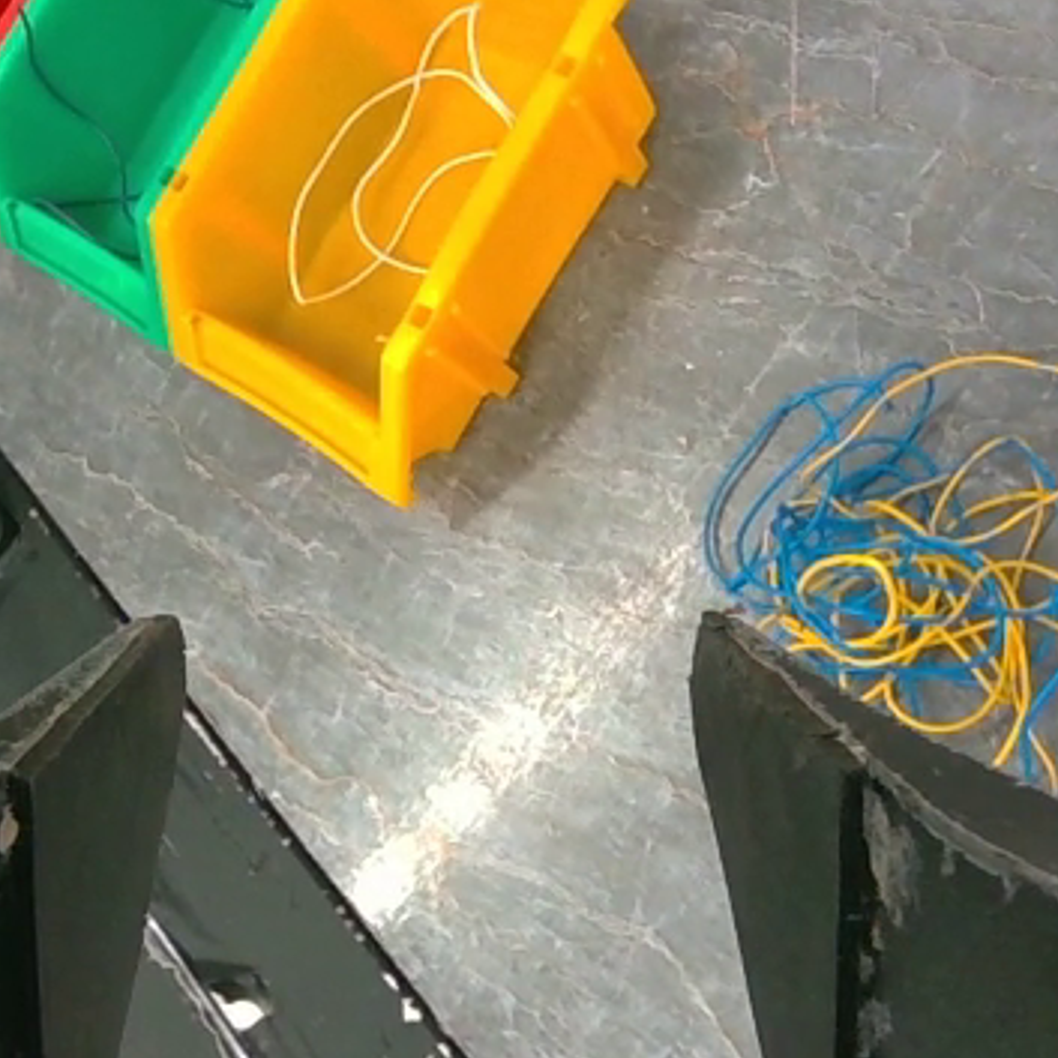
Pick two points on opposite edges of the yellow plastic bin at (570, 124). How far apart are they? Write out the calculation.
Real size ≈ 13.0 cm
Opposite edges: (240, 73), (560, 267)
Size in the image = √((560 − 240)² + (267 − 73)²) = 374 px
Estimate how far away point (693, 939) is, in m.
0.36
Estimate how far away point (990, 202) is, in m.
0.37
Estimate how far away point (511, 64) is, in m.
0.44
